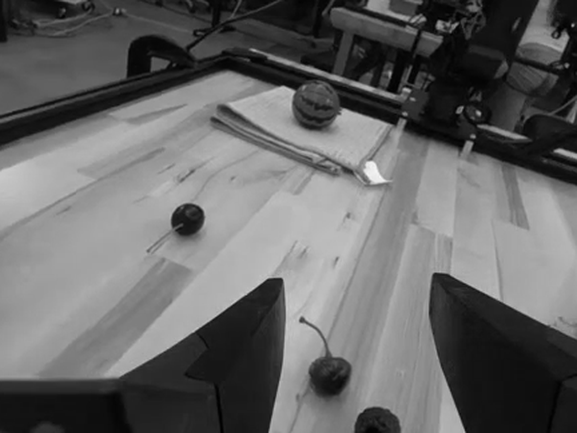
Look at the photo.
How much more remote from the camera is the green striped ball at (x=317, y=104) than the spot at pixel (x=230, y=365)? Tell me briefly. Around 47.2 centimeters deeper.
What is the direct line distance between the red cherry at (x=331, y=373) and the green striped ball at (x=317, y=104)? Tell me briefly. Straight line: 37.3 centimeters.
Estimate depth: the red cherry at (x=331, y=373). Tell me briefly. It's roughly 23.8 centimeters from the lens.
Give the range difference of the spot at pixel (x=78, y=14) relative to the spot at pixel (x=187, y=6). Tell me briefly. -81.7 centimeters, approximately.
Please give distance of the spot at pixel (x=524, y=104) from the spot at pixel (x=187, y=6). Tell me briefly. approx 369.5 centimeters
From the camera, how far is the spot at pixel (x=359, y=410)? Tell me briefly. About 23.6 centimeters.
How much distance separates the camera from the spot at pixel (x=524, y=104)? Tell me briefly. 194.4 centimeters, roughly.
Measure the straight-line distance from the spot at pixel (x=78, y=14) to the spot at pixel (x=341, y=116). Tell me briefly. That's roughly 386.9 centimeters.
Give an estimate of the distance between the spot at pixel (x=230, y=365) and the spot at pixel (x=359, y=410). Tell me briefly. 19.8 centimeters or so.
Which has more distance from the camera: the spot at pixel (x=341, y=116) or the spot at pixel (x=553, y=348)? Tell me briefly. The more distant is the spot at pixel (x=341, y=116).
